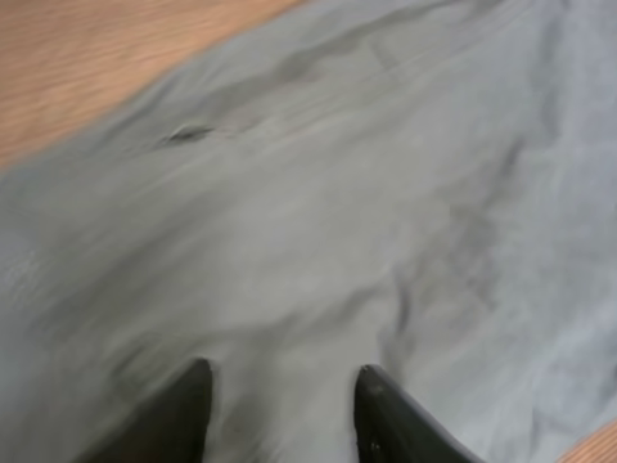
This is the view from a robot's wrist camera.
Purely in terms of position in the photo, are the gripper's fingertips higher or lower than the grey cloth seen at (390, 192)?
The gripper's fingertips are lower in the photo.
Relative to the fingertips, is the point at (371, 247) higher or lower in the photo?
In the photo, the point at (371, 247) appears higher than the fingertips.
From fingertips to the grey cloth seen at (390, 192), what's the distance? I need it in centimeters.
About 17.2cm from the grey cloth seen at (390, 192).
